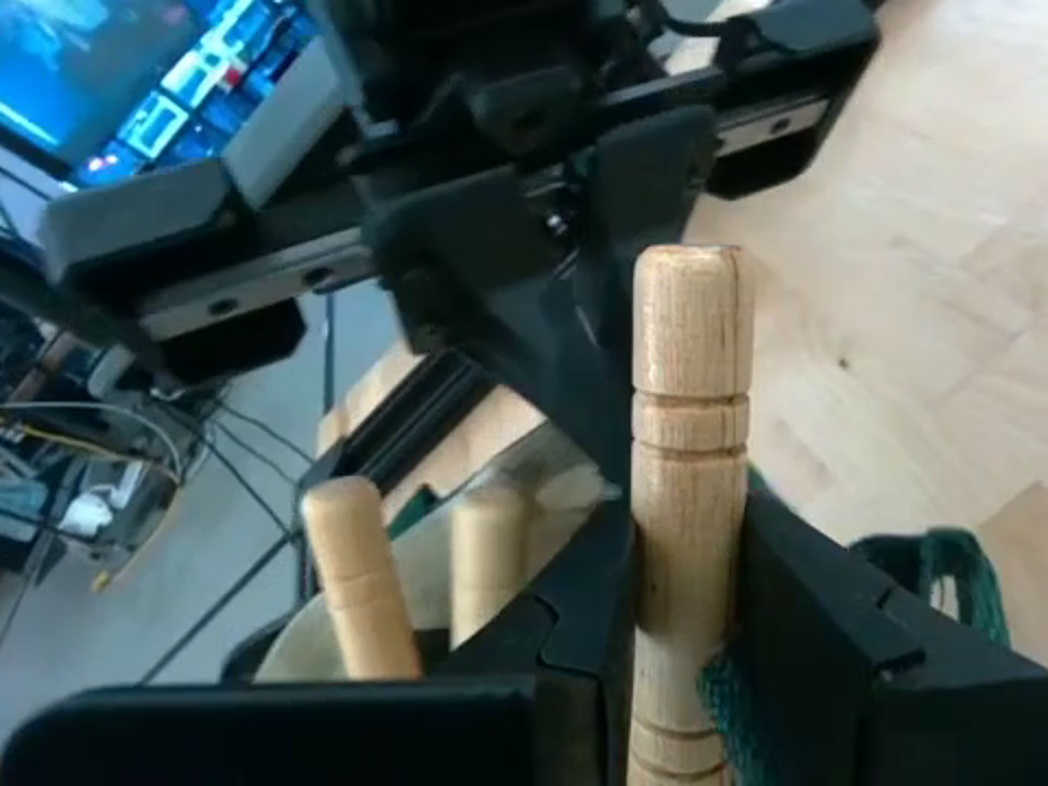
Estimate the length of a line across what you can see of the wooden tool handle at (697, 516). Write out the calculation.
Physical size ~ 1.4 cm
Endpoints: (633, 515), (740, 517)
Size in the image = sqrt((740 - 633)**2 + (517 - 515)**2) = 107 px
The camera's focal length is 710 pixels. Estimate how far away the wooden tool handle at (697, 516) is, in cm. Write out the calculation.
Depth = focal length * physical size / size in the image = 710 * 1.4 / 107 = 9.3 cm
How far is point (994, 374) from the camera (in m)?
0.25
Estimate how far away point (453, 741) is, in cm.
3.6
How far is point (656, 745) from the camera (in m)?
0.10
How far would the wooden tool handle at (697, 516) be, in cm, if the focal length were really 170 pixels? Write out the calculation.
Depth = focal length * physical size / size in the image = 170 * 1.4 / 107 = 2.2 cm
